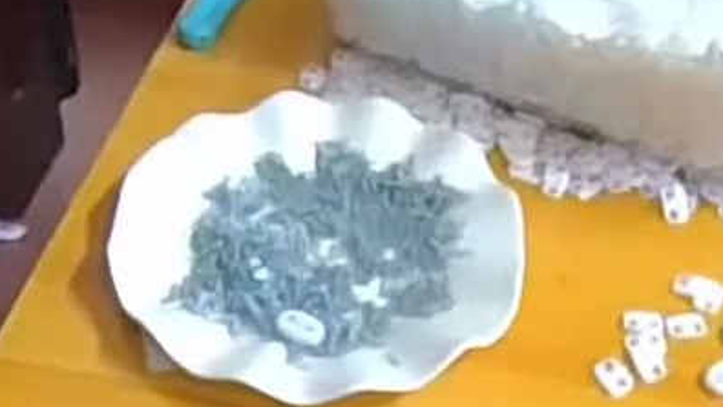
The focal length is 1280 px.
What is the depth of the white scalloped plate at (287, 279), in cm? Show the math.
Endpoints: (105, 250), (524, 250)
Real span ≈ 19.6 cm
Apparent span = 524 - 105 = 419 px
Depth = focal length × real span / apparent span = 1280 × 19.6 / 419 = 59.9 cm
